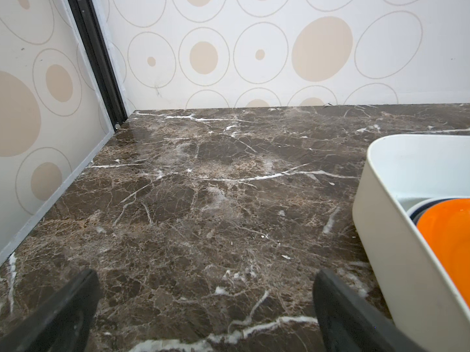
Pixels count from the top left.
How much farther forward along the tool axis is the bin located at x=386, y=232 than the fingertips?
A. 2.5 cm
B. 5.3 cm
B.
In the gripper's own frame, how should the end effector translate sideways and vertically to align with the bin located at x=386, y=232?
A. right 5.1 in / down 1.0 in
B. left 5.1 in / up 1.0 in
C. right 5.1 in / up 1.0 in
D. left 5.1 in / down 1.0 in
A.
